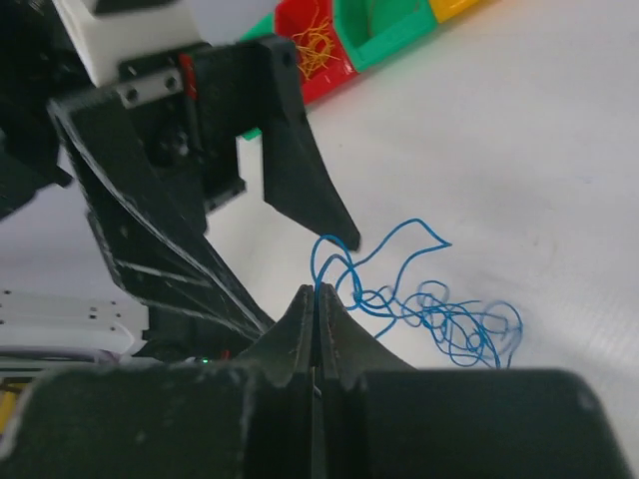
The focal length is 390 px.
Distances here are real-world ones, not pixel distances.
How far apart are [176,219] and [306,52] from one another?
57.1 centimetres

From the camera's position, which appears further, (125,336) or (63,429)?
(125,336)

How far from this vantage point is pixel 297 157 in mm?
220

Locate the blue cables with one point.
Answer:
(439,317)

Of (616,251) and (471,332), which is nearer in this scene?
(616,251)

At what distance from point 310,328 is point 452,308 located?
0.335 m

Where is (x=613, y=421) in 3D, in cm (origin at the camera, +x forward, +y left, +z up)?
(29.6, -22.5, -13.6)

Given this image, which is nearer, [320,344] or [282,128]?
[320,344]

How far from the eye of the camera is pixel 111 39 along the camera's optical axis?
15.7cm

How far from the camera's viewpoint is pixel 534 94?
0.400m

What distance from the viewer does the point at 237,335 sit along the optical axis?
597 millimetres

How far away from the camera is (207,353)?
0.589 meters

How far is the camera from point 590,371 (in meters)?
0.313

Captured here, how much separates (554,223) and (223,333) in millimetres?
470

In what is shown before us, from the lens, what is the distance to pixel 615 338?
12.11 inches

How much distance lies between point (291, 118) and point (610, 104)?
32.0 cm

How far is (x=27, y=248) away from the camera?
68.8 centimetres

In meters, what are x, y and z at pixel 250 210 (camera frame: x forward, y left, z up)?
(0.681, 0.123, 0.061)
